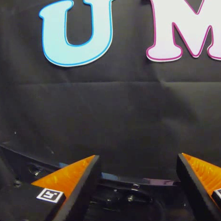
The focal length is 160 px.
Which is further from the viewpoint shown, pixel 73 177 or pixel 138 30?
pixel 138 30

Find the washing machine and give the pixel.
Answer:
(135, 205)

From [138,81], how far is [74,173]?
0.41m

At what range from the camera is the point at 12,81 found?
1.970ft

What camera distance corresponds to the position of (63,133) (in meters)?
0.61

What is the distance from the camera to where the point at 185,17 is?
0.38 m

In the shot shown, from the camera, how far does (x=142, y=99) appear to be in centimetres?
49.5

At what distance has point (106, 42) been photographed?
0.46 metres

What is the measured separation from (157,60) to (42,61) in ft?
1.39

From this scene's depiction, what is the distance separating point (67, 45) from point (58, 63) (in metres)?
0.08

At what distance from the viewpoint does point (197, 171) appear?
0.11 m

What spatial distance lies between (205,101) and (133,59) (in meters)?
0.29

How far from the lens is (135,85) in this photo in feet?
1.60

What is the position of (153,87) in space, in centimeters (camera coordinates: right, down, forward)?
(13.5, -8.5, 47.4)

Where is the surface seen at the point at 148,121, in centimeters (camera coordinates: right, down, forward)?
(12.5, 4.5, 51.2)

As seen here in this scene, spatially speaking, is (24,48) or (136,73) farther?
(24,48)

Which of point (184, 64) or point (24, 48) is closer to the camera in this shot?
point (184, 64)

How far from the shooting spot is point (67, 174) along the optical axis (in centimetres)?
12.2
